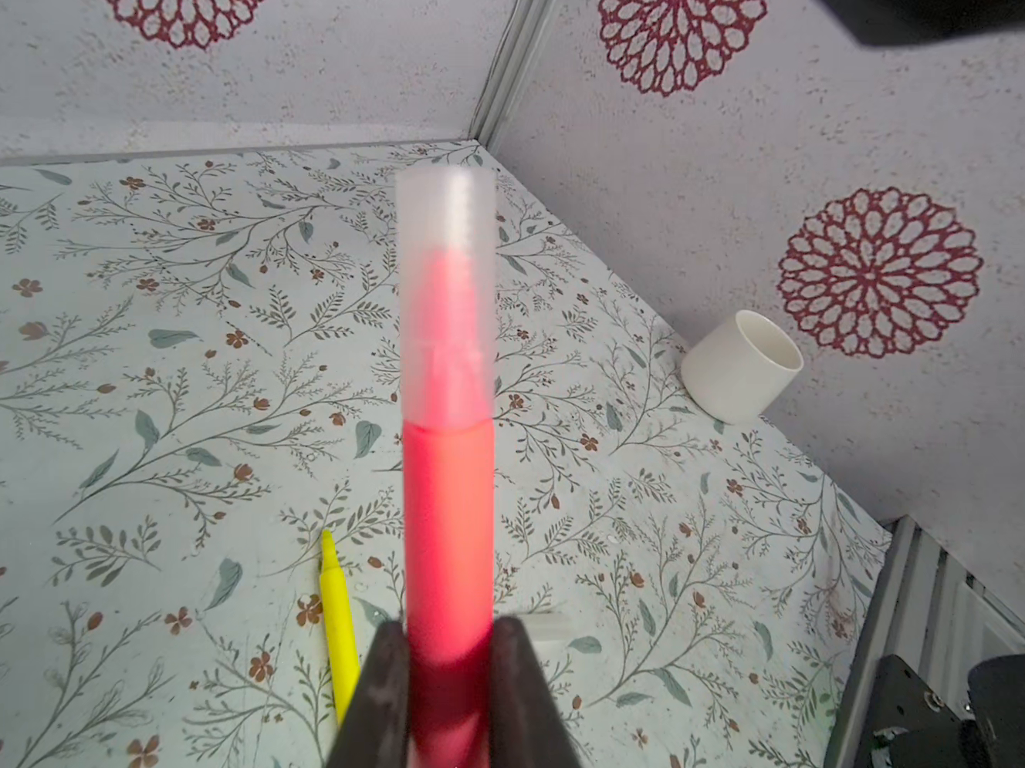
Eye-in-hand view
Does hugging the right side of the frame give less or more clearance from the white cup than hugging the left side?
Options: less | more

less

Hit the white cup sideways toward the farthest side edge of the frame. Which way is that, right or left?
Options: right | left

left

